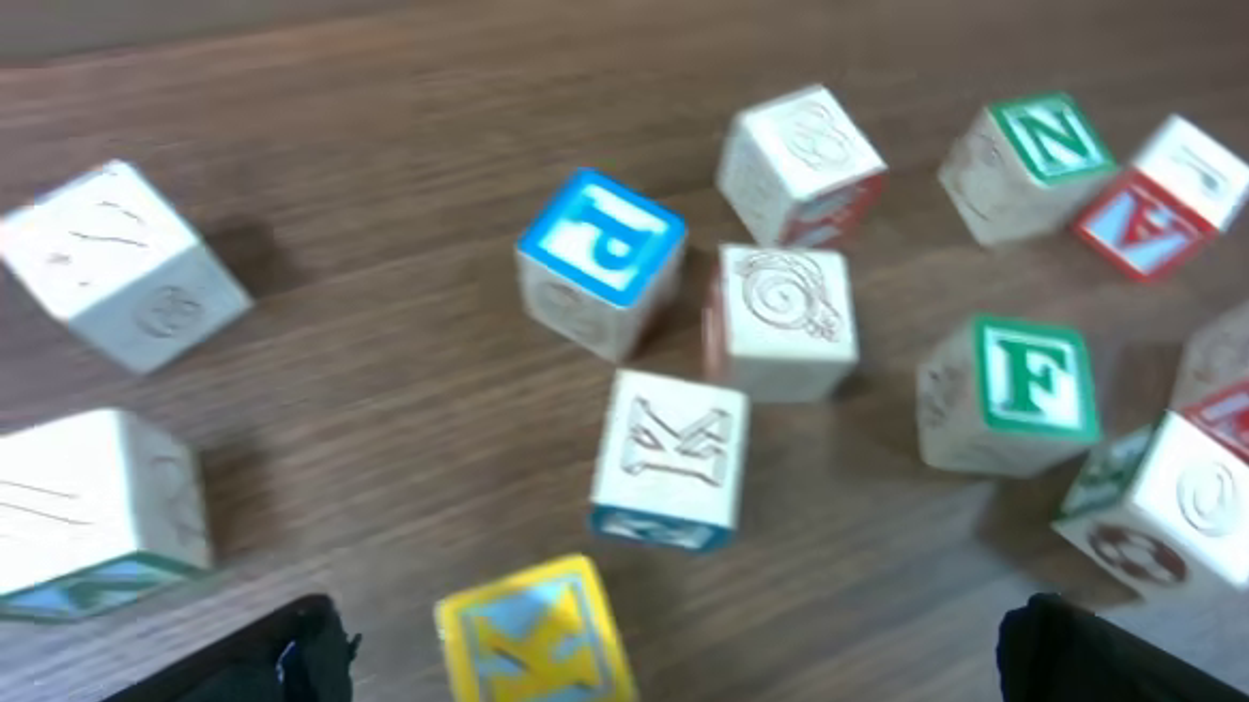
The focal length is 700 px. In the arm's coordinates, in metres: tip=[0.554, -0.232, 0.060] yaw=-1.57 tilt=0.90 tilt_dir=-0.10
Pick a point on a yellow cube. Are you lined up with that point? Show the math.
Yellow cube: pixel (535, 655)
Where the gripper would land, going straight down: (645, 664)
Gap right in the image: about -0.022 m
Gap up in the image: about -0.001 m
Image right, in the arm's axes = (cos(yaw), sin(yaw)) = (cos(-1.57), sin(-1.57)) = (0.001, -1.000)
Image up, in the arm's axes = (-sin(yaw), cos(yaw)) = (1.000, 0.001)
Move = gap right * image right + gap up * image up = -0.022 * (0.001, -1.000) + (-0.001) * (1.000, 0.001) = (-0.001, 0.022) m
Target = tip + move = (0.554, -0.232) + (-0.001, 0.022) = (0.553, -0.210) m
Distance to move = sqrt((-0.001)^2 + 0.022^2) = 0.022 m
Lined up (within 0.02 m)? 0.022 >= 0.02, so no
